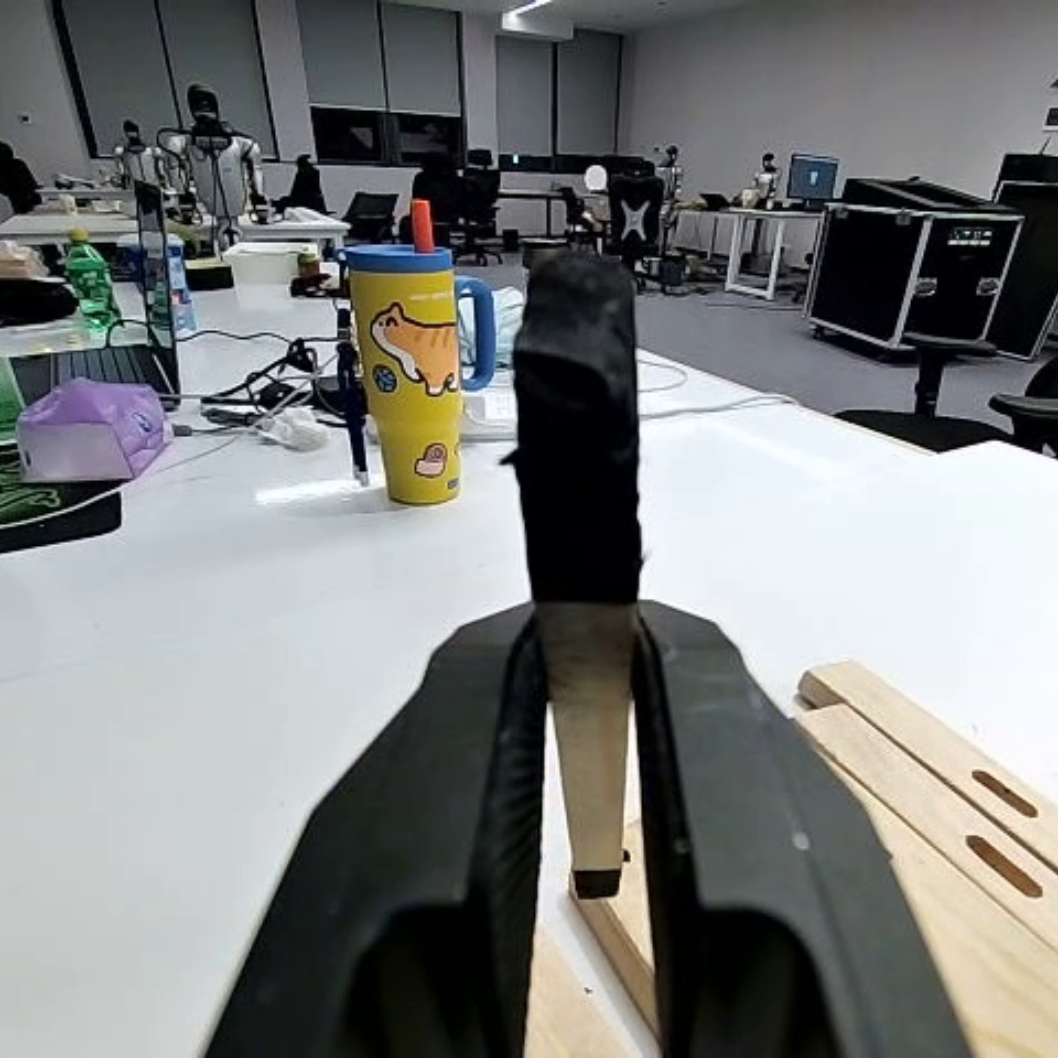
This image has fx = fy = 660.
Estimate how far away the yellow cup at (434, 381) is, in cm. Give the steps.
True size: about 20.4 cm
Edges: (415, 251), (451, 498)
Size in pixels = sqrt((451 - 415)^2 + (498 - 251)^2) = 250 px
Depth = focal length * true size / size in pixels = 660 * 20.4 / 250 = 53.9 cm
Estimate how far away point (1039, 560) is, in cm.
53.9
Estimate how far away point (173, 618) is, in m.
0.445
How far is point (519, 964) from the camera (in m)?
0.067
